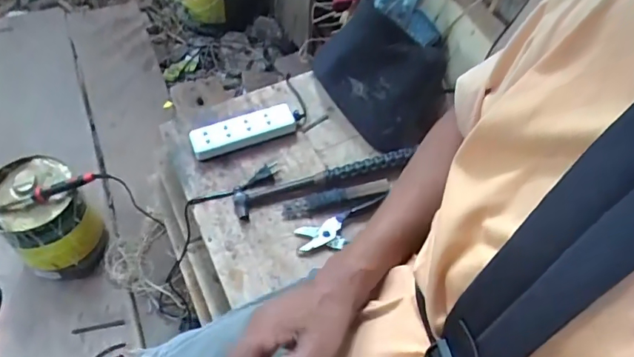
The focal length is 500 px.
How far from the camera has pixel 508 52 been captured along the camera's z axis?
0.37m

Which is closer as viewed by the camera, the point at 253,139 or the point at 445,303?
the point at 445,303

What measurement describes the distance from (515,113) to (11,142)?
4.397ft

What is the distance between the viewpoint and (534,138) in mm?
279

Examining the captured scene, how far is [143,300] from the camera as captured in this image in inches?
38.91

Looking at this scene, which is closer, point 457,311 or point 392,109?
point 457,311

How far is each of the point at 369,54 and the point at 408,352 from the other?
0.51 metres

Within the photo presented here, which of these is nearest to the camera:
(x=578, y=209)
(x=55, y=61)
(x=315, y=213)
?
(x=578, y=209)

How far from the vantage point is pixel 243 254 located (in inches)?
28.12

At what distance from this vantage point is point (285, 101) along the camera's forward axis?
859 mm

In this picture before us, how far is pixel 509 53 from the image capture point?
0.37 meters

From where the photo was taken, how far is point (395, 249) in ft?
1.39

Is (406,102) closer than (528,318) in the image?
No

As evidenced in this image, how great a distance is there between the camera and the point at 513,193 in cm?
29.0

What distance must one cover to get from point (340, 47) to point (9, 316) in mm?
781

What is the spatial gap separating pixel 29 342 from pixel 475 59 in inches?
36.20

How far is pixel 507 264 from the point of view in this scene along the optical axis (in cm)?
27.1

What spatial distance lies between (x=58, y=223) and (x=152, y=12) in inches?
39.87

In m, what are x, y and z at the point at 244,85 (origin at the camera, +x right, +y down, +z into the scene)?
(-0.212, -0.273, 1.463)

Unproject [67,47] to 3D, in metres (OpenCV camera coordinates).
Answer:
(-0.683, -0.360, 1.365)

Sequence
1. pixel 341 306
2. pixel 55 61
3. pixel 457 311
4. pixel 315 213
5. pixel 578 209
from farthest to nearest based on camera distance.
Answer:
pixel 55 61
pixel 315 213
pixel 341 306
pixel 457 311
pixel 578 209

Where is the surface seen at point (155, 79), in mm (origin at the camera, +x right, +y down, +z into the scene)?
(-433, -264, 1332)

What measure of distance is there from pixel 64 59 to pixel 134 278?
68.7 cm
